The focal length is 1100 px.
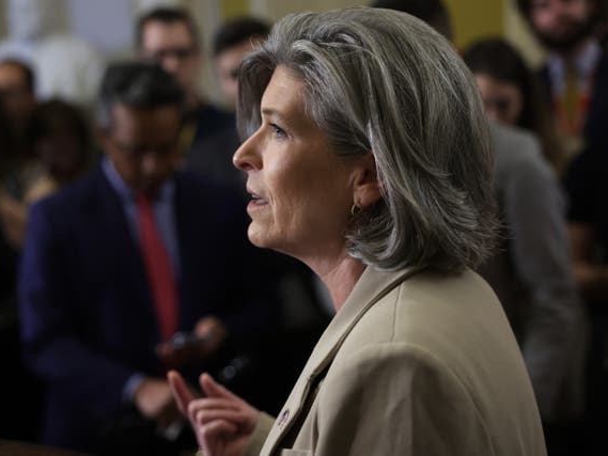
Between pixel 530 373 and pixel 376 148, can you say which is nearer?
pixel 376 148

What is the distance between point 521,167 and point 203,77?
3.84 metres

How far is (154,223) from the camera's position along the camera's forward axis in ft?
10.2

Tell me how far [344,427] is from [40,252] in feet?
5.92

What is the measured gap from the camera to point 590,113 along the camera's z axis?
13.8 feet

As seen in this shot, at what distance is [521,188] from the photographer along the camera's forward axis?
282 cm

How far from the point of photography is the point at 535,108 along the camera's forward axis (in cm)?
363

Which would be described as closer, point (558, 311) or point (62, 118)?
point (558, 311)

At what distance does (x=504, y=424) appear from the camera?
1.45m

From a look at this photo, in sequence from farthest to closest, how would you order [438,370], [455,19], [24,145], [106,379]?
[455,19] → [24,145] → [106,379] → [438,370]

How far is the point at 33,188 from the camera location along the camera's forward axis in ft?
14.9

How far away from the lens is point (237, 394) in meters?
3.16

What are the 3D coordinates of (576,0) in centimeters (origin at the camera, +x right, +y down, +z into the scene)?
(108, -91, 439)

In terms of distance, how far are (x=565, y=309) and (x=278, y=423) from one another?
1.56 m

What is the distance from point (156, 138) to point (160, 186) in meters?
0.14

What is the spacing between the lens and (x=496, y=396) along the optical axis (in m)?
1.45

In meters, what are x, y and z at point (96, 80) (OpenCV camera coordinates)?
(-1.18, -0.84, 6.26)

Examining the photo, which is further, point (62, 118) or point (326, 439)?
point (62, 118)

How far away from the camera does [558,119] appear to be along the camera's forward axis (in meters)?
4.44

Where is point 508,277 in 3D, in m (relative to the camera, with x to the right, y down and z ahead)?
(0.54, 0.13, 2.90)

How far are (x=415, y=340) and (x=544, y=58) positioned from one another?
416 cm

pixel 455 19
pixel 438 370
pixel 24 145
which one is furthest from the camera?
pixel 455 19

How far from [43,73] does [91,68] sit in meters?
0.30
